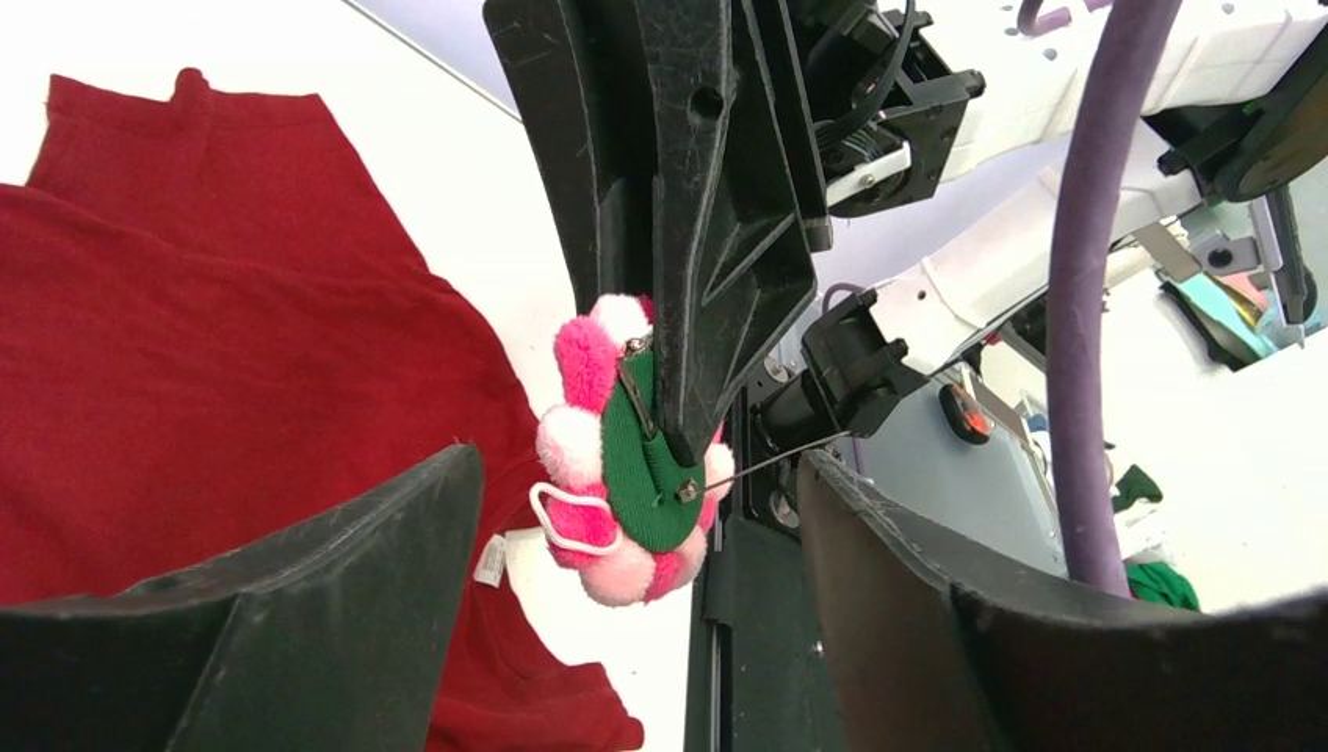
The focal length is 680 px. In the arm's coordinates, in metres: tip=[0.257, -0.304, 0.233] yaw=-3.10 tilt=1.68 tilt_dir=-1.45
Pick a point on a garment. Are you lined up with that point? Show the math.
Garment: pixel (246, 359)
Going straight down, the gripper lands at: (636, 461)
Error right in the image ≈ -0.105 m
Error up in the image ≈ 0.158 m
Image right, in the arm's axes = (cos(yaw), sin(yaw)) = (cos(-3.10), sin(-3.10)) = (-0.999, -0.042)
Image up, in the arm's axes = (-sin(yaw), cos(yaw)) = (0.042, -0.999)
Move = error right · image right + error up · image up = -0.105 · (-0.999, -0.042) + 0.158 · (0.042, -0.999) = (0.112, -0.153) m
Goal = tip + move = (0.257, -0.304) + (0.112, -0.153) = (0.369, -0.457) m
Length of the move = √(0.112² + (-0.153)²) = 0.190 m
Lined up (within 0.02 m)? 0.190 ≥ 0.02, so no
